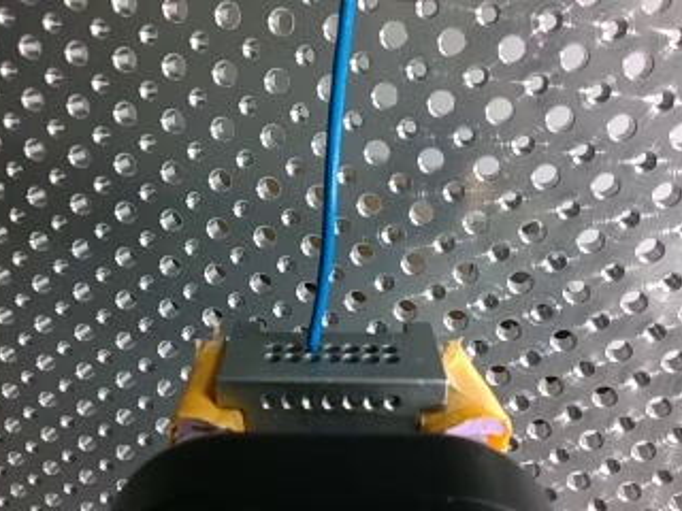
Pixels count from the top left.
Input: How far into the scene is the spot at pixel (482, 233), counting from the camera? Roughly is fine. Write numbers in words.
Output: Twenty-four centimetres
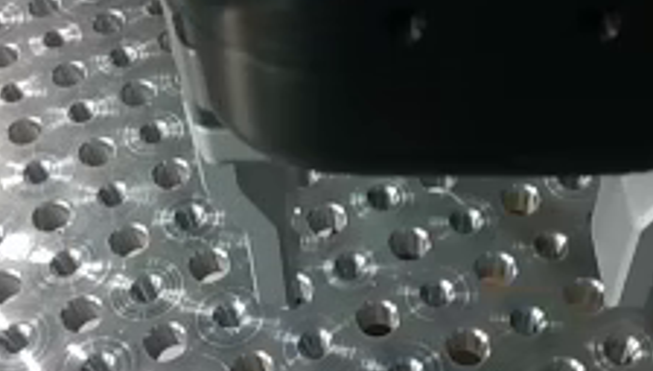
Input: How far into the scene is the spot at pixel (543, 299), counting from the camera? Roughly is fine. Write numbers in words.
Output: Nineteen centimetres
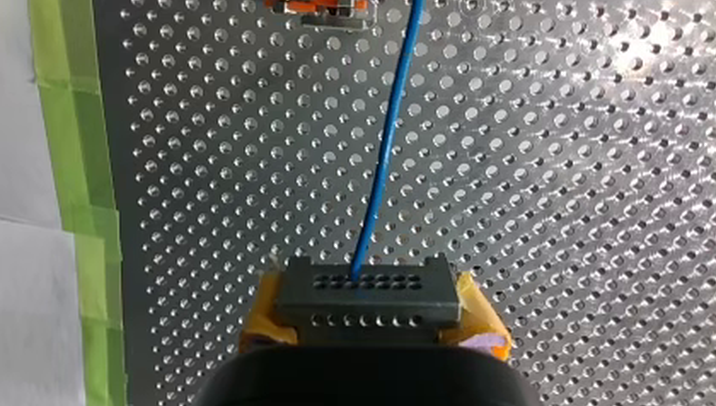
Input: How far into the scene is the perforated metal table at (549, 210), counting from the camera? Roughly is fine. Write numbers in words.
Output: Thirty-eight centimetres
